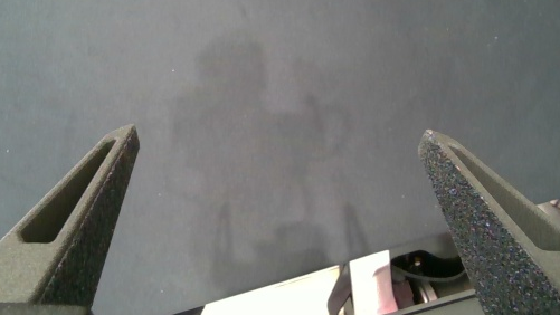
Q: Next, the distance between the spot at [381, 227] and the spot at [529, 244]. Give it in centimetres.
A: Approximately 23.9 cm.
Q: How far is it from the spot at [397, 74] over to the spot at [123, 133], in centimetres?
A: Approximately 27.8 cm.
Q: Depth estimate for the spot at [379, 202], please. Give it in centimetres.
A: Approximately 31.8 cm.
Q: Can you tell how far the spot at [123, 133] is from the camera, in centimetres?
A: Approximately 10.9 cm.
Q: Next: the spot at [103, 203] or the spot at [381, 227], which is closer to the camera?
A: The spot at [103, 203].
